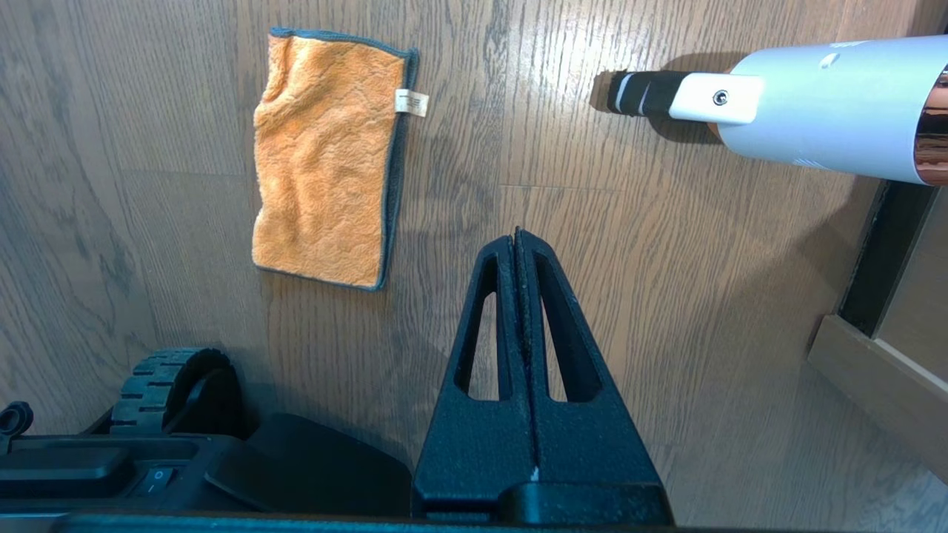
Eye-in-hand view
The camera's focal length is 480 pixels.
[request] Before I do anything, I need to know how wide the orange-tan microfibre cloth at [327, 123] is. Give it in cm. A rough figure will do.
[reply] 14 cm
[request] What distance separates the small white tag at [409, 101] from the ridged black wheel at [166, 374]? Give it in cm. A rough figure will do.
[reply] 35 cm
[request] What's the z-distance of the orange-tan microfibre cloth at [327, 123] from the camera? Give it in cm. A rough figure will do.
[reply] 44 cm
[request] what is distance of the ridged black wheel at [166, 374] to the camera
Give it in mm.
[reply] 457 mm
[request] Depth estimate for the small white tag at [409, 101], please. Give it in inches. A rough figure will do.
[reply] 17 in
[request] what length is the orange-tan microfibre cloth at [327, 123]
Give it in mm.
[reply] 238 mm
